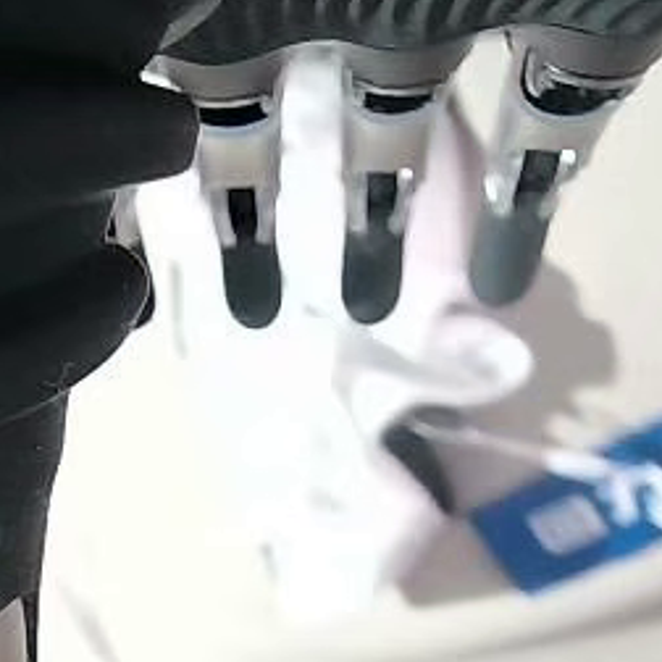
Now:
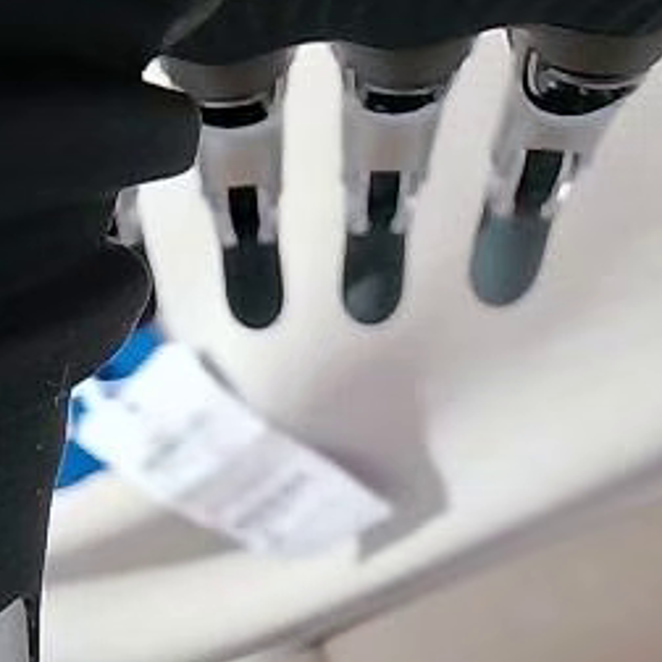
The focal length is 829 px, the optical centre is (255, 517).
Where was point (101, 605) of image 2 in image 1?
[631, 652]
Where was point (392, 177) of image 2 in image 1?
on the gripper
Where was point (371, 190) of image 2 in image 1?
on the gripper
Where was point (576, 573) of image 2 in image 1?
out of view
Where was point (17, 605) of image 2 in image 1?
on the gripper
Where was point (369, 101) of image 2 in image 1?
on the gripper
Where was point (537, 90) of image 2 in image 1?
on the gripper
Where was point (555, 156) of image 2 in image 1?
on the gripper
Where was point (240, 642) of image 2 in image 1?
out of view
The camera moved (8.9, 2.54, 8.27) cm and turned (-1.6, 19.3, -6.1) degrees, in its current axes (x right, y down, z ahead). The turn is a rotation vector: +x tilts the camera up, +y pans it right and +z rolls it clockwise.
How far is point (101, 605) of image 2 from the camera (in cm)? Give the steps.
Match in image 1: (631, 652)
Lens distortion: small
Without the rotation = (631, 652) rotated by (1.6, -19.3, 6.1) degrees = (315, 640)
Shift in x = 315 − 101 = 214 px
Pixels from centre = 315 − 255 = 60 px
Depth = (focal length × move right − pixels from centre × move ahead) ÷ shift = (829 × 8.9 − 60 × 8.27) ÷ 214 = (7378.1 − 496.2) ÷ 214 = 6881.9 ÷ 214 = 32.2 cm
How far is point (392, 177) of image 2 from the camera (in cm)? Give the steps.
Match in image 1: it moves with the camera, so can't triangulate
Depth ≈ 13.8 cm
